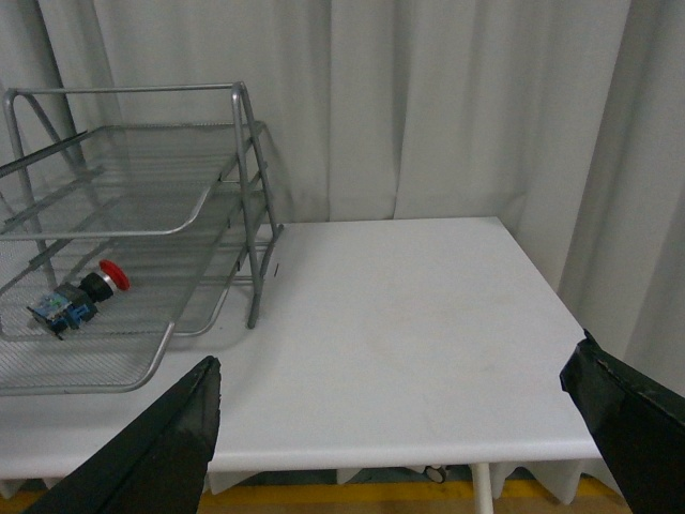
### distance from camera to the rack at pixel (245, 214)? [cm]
Its depth is about 51.5 cm.

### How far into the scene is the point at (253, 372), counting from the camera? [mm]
I'd say 455 mm.

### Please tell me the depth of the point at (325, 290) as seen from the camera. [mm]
Approximately 582 mm.

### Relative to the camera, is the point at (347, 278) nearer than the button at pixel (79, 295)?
no

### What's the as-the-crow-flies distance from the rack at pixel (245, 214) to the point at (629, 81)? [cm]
Around 58.3 cm.

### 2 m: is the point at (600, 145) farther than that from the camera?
no

